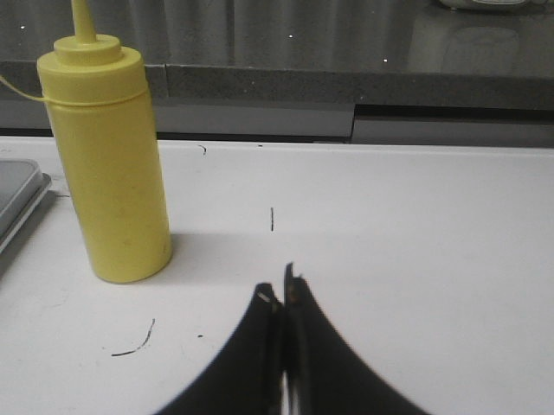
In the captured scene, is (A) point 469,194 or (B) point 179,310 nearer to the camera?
(B) point 179,310

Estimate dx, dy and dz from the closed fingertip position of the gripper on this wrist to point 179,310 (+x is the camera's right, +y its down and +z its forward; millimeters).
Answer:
(-71, 49, 189)

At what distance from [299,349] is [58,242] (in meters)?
0.34

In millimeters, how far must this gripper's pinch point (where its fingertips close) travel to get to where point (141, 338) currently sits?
202

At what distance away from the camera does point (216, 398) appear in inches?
2.55

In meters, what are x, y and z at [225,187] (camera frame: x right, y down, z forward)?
(-0.052, -0.011, 0.450)

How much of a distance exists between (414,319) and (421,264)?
0.06m

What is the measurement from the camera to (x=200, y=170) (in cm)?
47.7

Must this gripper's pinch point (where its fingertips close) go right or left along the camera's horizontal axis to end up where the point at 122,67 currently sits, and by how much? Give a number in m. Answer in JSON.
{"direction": "left", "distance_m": 0.091}

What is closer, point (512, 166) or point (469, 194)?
point (469, 194)

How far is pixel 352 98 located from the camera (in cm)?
50.2

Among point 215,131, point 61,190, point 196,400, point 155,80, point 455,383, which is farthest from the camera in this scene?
point 215,131

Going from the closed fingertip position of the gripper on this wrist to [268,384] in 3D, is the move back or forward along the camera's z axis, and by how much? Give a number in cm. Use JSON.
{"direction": "back", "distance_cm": 4.7}

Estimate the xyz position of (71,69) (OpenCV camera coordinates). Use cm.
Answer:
(-11.4, -7.2, 24.2)

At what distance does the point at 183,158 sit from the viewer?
49.9 centimetres

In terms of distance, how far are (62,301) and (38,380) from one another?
0.06 m

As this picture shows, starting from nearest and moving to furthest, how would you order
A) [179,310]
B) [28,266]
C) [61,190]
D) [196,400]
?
[196,400] → [179,310] → [28,266] → [61,190]

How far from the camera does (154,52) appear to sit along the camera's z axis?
0.53 meters

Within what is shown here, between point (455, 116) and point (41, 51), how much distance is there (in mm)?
510

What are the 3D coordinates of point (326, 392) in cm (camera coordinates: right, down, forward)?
(0.8, 3.0, 6.6)

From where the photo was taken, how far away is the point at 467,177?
1.586 feet

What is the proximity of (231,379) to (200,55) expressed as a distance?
497mm

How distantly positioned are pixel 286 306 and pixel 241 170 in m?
0.39

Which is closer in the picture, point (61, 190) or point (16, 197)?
point (16, 197)

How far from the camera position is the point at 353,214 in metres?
0.41

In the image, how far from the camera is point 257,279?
336 millimetres

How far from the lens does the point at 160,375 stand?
0.26 metres
